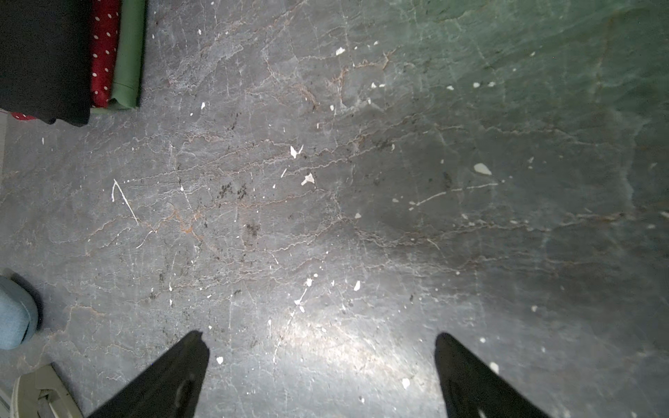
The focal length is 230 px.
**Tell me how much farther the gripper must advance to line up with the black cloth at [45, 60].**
17.5 centimeters along the approach axis.

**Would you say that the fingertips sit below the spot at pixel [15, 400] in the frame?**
No.

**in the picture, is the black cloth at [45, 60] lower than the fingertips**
No.

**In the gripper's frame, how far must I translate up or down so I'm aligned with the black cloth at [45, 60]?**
Shift 10.6 centimeters up.

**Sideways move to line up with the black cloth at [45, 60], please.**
It comes to 24.6 centimeters left.

